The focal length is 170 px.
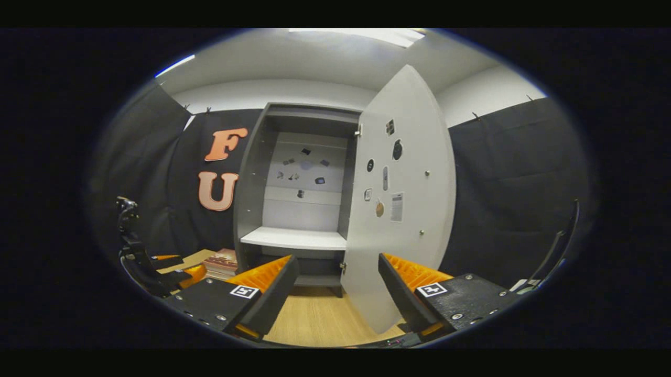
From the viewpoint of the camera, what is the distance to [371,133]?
1.436 ft

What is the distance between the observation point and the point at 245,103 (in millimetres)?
1434

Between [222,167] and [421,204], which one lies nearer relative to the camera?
[421,204]

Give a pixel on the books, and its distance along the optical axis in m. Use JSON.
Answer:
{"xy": [223, 263], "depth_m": 0.598}

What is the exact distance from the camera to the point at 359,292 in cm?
37.5

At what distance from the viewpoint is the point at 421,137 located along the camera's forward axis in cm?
21.5

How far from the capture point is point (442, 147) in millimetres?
170

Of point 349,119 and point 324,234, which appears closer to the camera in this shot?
point 349,119

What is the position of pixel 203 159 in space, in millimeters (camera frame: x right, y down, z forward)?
(-966, -269, 900)

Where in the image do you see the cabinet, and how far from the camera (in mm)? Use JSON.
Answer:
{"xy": [251, 209], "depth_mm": 639}

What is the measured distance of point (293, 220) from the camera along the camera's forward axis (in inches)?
33.28

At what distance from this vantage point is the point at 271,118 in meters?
0.619

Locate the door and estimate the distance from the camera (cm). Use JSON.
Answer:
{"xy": [403, 209], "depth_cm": 24.9}

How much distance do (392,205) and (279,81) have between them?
7.244ft

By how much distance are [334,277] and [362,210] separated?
1.467 feet

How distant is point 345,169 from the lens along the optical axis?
2.827ft

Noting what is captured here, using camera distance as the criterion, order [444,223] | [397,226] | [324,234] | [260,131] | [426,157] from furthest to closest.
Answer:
[324,234] > [260,131] > [397,226] > [426,157] > [444,223]

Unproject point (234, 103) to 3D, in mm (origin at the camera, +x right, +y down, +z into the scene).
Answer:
(-1179, -1172, 1395)

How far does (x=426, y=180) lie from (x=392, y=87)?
290mm

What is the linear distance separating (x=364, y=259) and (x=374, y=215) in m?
0.133
